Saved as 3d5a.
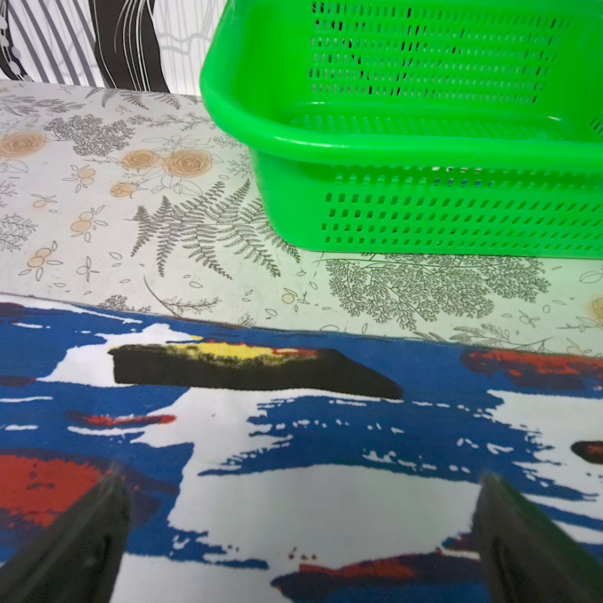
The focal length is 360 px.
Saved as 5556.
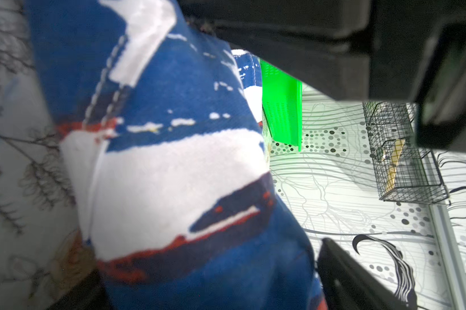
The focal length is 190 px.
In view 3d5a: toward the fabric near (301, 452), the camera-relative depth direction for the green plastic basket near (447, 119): closer
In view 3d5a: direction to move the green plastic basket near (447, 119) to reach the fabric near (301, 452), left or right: left
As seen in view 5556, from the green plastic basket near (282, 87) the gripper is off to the left.
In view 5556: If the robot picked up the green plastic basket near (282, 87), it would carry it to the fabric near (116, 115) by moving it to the left in the frame.
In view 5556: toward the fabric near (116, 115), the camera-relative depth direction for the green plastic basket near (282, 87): closer
